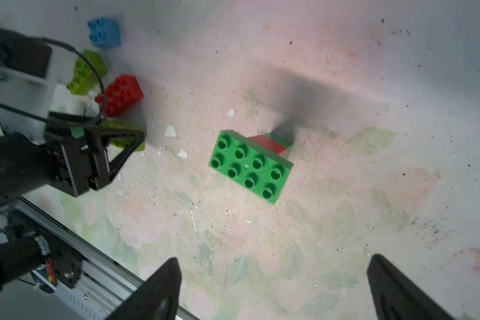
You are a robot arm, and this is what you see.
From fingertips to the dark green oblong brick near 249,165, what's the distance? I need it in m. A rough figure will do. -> 0.08
